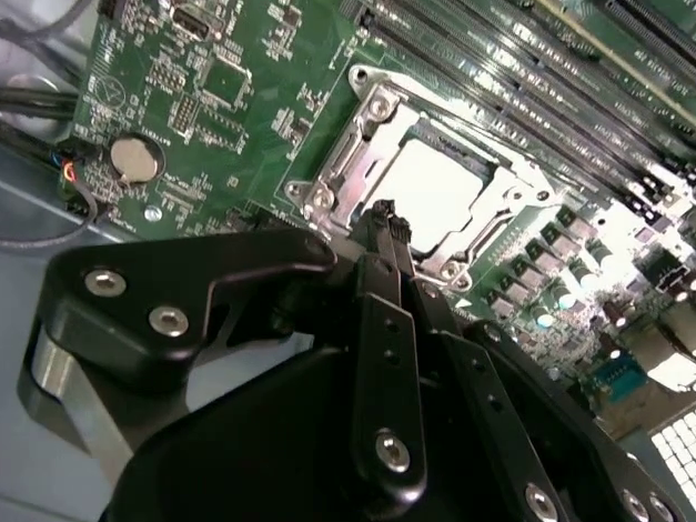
Weighing the surface at (293,373) against the surface at (455,146) for camera distance, the nearer is the surface at (293,373).
The estimated depth of the cpu cover at (365,137) from the camera is one hundred seventy-nine millimetres.
Ranking the surface at (608,369) and the surface at (682,190) by depth, the farther comes out as the surface at (608,369).
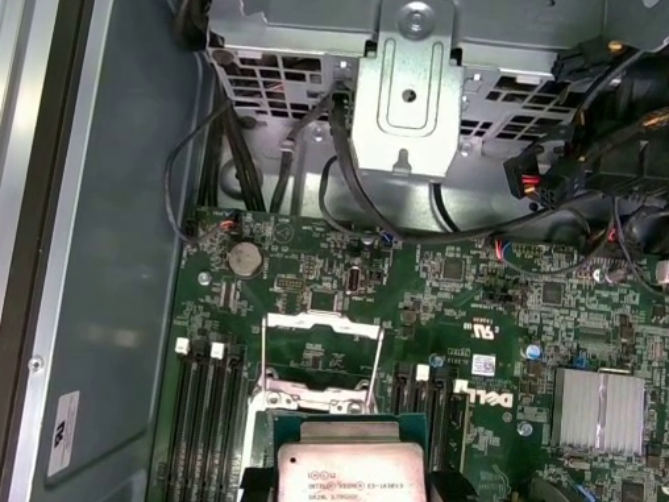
Weighing the surface at (87,73) against the green motherboard at (512,332) for camera distance, the nearer is the surface at (87,73).
The estimated depth of the surface at (160,395) from the camera is three hundred one millimetres.
